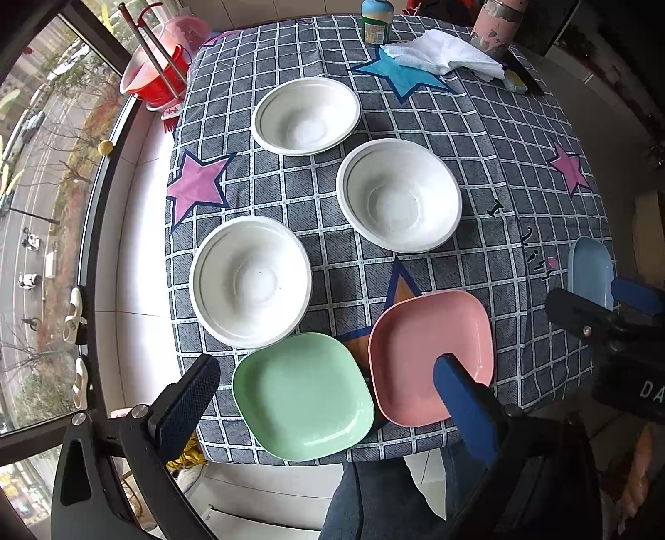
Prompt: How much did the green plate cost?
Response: I can't tell the green plate's price from a photo.

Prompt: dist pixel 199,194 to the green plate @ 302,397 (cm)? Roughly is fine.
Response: About 29 centimeters

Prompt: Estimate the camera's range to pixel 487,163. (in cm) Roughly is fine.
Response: About 28 centimeters

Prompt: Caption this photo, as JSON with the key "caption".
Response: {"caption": "Three white bowls and two colored plates on a checked tablecloth with stars"}

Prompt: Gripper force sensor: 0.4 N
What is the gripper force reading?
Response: The gripper force sensor reads 0.4 N.

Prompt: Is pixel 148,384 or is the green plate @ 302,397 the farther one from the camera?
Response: Pixel 148,384

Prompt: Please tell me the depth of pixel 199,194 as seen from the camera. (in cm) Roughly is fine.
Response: About 30 centimeters

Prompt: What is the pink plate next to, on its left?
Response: The green plate

